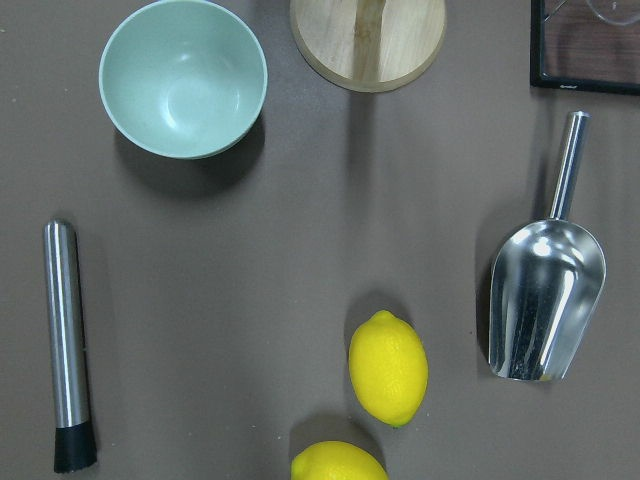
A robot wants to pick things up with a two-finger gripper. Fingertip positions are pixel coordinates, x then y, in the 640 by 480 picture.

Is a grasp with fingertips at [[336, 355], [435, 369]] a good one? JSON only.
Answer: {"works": true}

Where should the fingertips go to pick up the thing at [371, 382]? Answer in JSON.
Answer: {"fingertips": [[337, 367], [435, 366]]}

